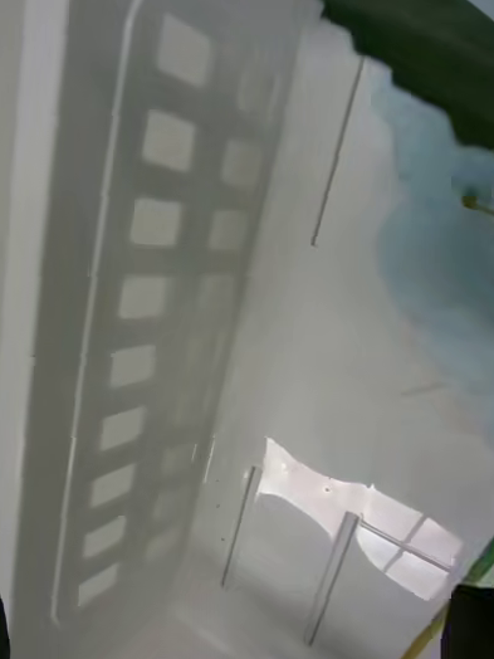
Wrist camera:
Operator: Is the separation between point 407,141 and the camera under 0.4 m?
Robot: Yes
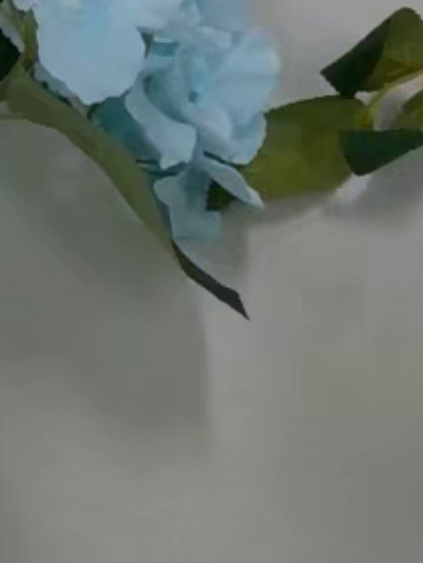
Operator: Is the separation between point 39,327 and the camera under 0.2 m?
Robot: No
